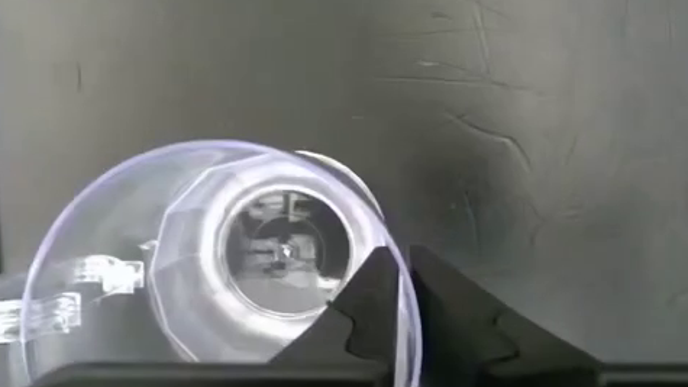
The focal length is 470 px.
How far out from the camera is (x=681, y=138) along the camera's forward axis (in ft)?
0.469

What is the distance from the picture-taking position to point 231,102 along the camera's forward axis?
0.178m

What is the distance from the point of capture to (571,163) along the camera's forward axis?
0.497ft

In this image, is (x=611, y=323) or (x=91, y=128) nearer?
(x=611, y=323)

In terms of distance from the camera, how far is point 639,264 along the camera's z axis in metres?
0.151

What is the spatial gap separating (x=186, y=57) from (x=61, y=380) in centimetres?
16.5

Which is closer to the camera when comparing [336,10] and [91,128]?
[336,10]

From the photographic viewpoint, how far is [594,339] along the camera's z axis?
0.514ft

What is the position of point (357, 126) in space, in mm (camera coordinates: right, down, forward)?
(5, -24, 168)

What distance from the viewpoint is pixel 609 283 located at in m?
0.154

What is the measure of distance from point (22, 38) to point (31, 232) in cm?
8.3

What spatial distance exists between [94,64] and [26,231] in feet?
0.265

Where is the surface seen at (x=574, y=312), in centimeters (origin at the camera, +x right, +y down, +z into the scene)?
(7.8, 4.0, 15.7)

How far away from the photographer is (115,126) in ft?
0.629

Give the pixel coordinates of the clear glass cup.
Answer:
(229, 254)

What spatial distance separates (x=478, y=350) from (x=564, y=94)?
0.382 feet

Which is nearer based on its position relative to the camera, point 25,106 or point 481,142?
point 481,142

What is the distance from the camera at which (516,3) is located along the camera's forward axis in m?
0.150
